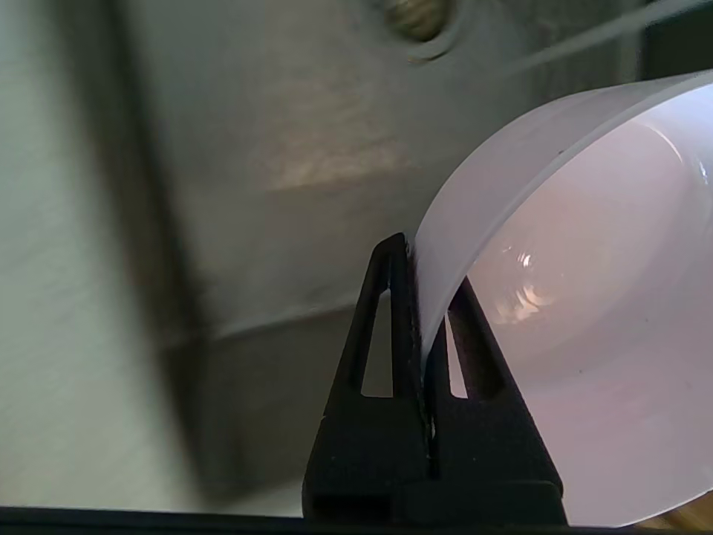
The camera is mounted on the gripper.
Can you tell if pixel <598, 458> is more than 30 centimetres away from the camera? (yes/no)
No.
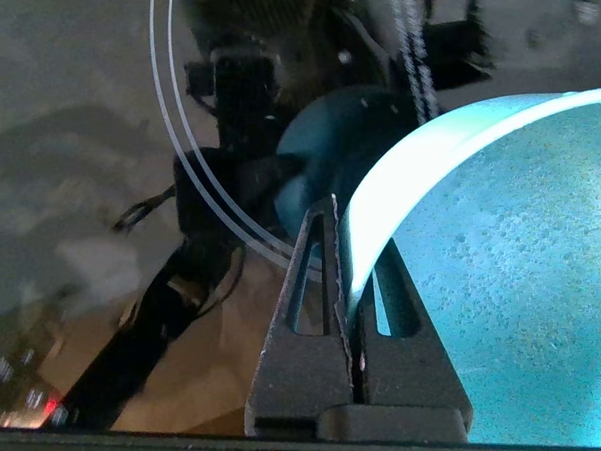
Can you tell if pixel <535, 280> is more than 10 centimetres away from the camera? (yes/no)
Yes.
